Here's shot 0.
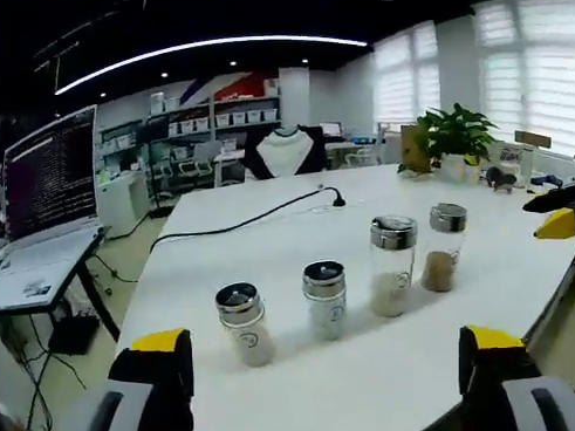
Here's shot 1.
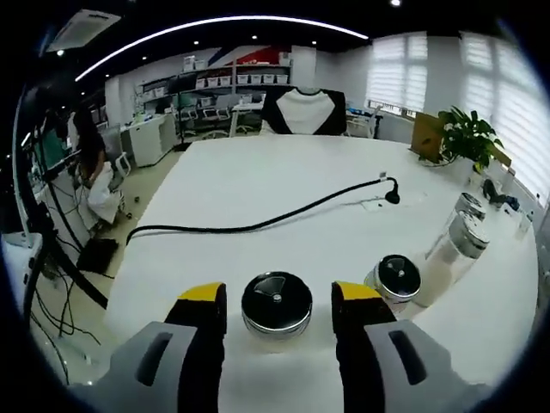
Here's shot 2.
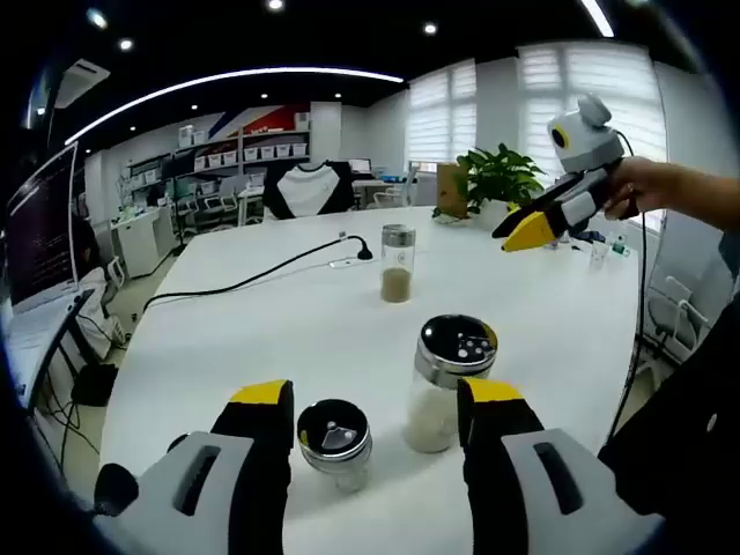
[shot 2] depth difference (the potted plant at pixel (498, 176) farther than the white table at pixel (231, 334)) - 0.5 m
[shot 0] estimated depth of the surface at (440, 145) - 0.9 m
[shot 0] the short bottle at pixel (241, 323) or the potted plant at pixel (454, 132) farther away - The potted plant
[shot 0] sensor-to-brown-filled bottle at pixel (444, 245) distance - 0.3 m
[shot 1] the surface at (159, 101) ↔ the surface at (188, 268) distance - 5.2 m
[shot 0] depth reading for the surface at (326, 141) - 3.4 m
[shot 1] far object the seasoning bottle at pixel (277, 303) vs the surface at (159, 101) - The surface at (159, 101)
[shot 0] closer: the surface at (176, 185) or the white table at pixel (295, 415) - The white table at pixel (295, 415)
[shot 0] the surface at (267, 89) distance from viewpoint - 4.7 m
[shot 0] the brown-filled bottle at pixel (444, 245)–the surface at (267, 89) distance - 5.2 m
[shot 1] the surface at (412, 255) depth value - 0.2 m
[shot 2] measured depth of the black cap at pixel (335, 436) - 0.1 m
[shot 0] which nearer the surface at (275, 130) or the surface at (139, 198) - The surface at (275, 130)
